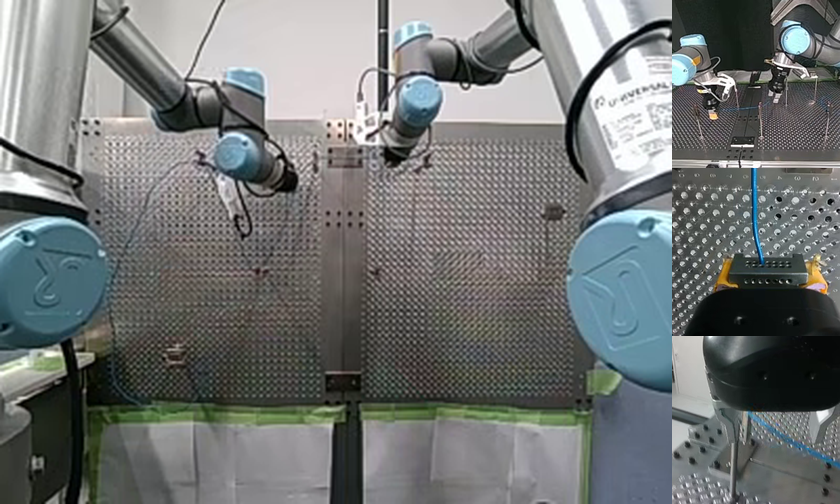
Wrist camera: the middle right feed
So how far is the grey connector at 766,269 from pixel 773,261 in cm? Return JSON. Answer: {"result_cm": 1.0}
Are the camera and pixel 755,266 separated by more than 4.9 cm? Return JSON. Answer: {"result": true}
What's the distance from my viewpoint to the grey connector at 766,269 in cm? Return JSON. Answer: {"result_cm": 11.6}
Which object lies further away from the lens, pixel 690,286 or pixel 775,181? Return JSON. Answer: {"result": "pixel 690,286"}
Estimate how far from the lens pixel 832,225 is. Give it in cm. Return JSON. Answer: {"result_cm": 25.0}
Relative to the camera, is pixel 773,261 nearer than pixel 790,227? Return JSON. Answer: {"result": true}
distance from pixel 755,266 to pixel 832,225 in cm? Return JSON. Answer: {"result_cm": 16.5}
